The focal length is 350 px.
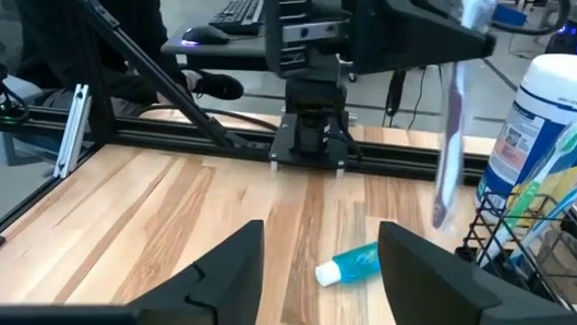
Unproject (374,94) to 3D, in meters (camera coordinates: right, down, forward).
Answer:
(0.761, -0.601, 3.150)

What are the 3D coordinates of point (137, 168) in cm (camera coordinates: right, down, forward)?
(-24.2, 1.0, 56.6)

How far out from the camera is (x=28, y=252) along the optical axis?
409 millimetres

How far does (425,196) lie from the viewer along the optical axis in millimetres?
535

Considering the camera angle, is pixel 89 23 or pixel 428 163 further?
pixel 428 163

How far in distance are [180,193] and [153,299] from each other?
0.475 meters

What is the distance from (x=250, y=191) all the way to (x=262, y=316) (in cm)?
21.1

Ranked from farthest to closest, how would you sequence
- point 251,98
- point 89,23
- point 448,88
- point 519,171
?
point 251,98, point 89,23, point 519,171, point 448,88

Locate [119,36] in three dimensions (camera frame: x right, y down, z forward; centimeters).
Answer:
(-24.9, -18.5, 52.3)

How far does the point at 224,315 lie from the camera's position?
6.4 centimetres

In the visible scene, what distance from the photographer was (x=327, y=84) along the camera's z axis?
504mm

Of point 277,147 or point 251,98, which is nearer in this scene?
point 277,147

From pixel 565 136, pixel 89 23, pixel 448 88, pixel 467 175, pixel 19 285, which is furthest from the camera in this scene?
pixel 467 175

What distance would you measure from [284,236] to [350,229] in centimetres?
9.0

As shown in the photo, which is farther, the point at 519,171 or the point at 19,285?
the point at 519,171

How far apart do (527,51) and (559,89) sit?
4.863m

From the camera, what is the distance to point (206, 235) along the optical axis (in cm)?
44.7

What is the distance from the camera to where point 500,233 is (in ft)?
1.197

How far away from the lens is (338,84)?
0.506 meters

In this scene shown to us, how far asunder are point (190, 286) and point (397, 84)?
1456mm

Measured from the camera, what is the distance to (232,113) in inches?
28.64

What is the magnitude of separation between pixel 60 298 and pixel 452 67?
1.366ft

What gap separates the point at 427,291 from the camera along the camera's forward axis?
73mm
